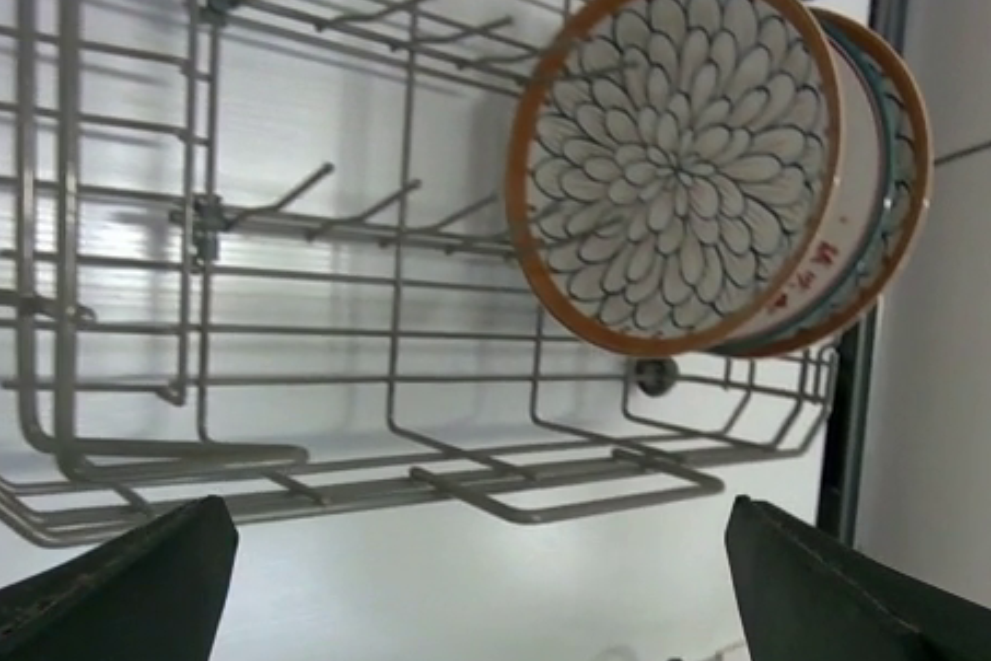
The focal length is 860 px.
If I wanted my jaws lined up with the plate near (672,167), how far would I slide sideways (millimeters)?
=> 102 millimeters right or so.
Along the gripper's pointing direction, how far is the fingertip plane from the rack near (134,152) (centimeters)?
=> 26.3 centimeters along the approach axis.
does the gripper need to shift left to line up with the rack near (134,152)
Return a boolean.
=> true
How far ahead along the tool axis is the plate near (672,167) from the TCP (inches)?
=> The plate near (672,167): 13.6 inches.
